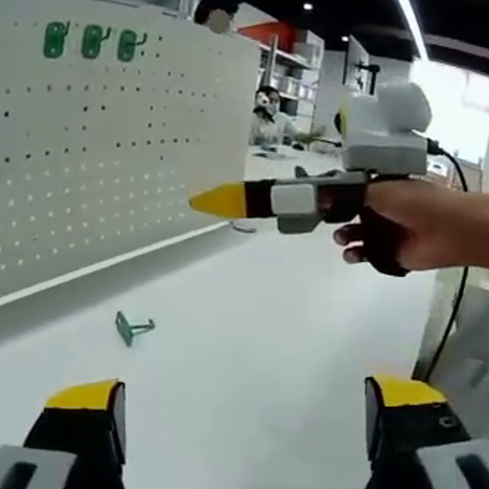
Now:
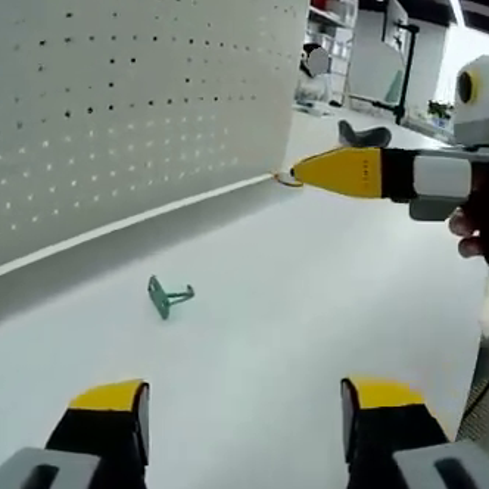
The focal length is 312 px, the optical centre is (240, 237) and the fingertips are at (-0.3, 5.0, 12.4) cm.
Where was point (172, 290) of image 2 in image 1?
[136, 323]
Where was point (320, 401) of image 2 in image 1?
[284, 415]
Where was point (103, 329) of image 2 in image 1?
[80, 354]
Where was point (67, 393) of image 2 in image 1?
[45, 397]
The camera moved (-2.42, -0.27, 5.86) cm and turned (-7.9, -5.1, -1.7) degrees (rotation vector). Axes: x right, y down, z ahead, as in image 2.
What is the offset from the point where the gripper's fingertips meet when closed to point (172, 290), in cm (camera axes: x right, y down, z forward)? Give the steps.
In image 1: (136, 323)
Lens distortion: too large to triangulate
Estimated depth ≈ 29.5 cm
Right of the camera ≈ -6.6 cm
Down from the camera ≈ 5.2 cm
From the fingertips = (right, down, depth) − fingertips = (-6.6, 5.2, 29.5) − (-0.3, 5.0, 12.4) = (-6.3, 0.2, 17.1) cm
Is that point where the fingertips would close? no
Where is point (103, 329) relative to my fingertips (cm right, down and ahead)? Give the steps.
In image 1: (80, 354)
Lens distortion: too large to triangulate
Estimated depth ≈ 24.2 cm
Right of the camera ≈ -11.7 cm
Down from the camera ≈ 7.9 cm
From the fingertips = (right, down, depth) − fingertips = (-11.7, 7.9, 24.2) − (-0.3, 5.0, 12.4) = (-11.4, 2.9, 11.8) cm
Is that point where the fingertips would close? no
